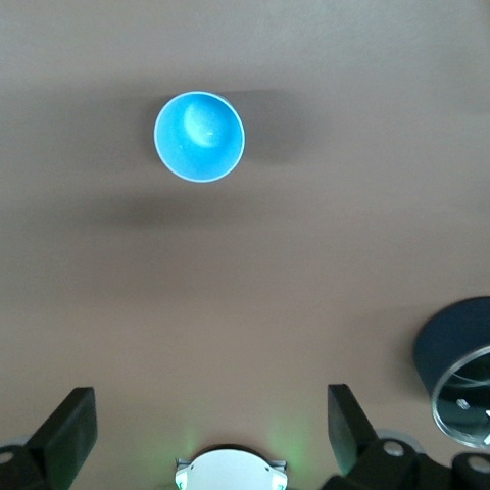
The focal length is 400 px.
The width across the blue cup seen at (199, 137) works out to 78 millimeters.
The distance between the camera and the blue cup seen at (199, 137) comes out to 404 millimeters.
